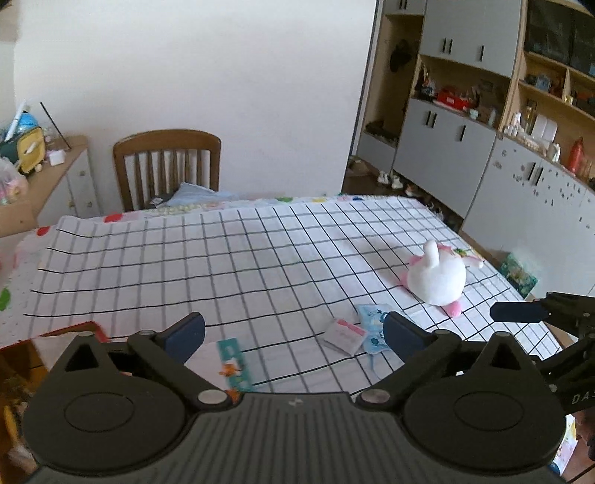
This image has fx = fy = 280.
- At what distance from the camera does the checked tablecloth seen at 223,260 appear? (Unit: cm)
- 44.8 cm
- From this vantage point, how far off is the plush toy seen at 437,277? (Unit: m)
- 0.381 m
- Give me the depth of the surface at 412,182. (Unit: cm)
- 248.6 cm
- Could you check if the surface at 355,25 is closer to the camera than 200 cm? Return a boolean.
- true
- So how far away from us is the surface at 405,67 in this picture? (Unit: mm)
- 2395 mm
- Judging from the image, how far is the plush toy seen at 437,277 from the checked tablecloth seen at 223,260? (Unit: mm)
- 340 mm
